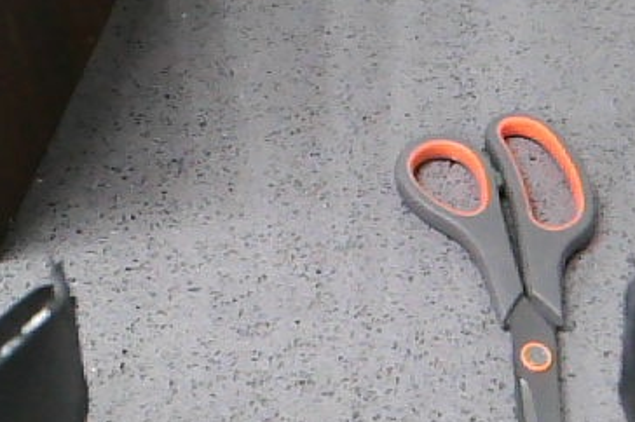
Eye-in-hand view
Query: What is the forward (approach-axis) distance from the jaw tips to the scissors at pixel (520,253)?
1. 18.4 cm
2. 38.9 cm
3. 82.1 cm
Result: 1. 18.4 cm
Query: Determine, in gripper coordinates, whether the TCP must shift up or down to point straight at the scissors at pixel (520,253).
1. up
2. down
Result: 2. down
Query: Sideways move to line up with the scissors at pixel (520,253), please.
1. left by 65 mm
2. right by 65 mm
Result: 2. right by 65 mm
